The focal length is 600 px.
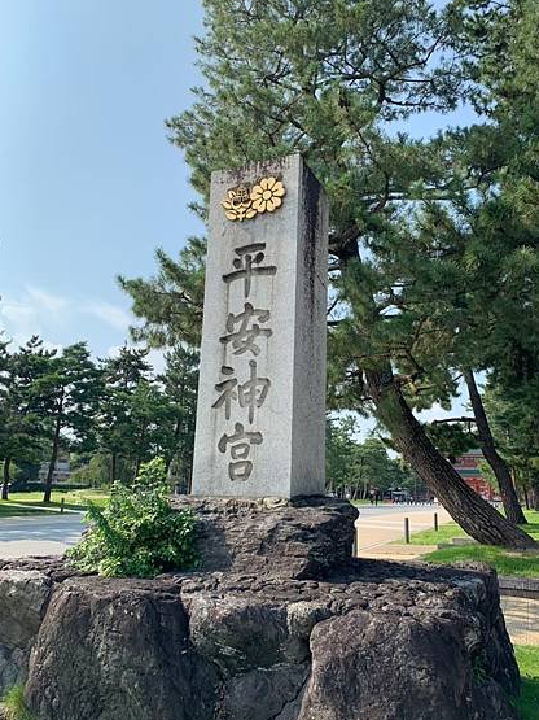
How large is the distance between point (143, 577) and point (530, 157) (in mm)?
7351

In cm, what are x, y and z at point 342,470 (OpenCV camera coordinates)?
(661, 996, 5448)

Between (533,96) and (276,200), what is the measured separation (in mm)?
6469

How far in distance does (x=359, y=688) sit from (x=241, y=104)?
9.61 metres

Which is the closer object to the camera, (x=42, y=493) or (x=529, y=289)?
(x=529, y=289)

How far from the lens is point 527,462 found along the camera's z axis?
17736mm

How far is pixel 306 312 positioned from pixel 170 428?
28.1 meters

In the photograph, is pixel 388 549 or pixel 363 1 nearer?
pixel 363 1

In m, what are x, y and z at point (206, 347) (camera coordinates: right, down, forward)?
(-0.53, -0.11, 5.13)

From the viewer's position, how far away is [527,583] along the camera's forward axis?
8.78 meters

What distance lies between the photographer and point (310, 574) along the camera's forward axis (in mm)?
3646

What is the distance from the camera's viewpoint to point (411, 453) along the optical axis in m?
11.1

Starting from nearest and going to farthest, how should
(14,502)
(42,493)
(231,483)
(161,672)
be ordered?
(161,672)
(231,483)
(14,502)
(42,493)

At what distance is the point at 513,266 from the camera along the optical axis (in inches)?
278

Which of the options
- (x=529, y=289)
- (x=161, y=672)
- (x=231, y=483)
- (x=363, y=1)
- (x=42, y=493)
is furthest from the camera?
(x=42, y=493)

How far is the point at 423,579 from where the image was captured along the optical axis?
4.08m

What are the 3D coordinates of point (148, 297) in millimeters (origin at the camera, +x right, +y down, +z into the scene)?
(-2089, -1070, 10428)

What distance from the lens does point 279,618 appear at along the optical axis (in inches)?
118

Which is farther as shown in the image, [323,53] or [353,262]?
[323,53]

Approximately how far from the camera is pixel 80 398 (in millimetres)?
30591

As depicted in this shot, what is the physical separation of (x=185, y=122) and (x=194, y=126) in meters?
0.22

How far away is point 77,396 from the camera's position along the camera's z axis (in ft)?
100

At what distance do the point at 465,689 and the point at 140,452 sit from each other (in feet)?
98.8
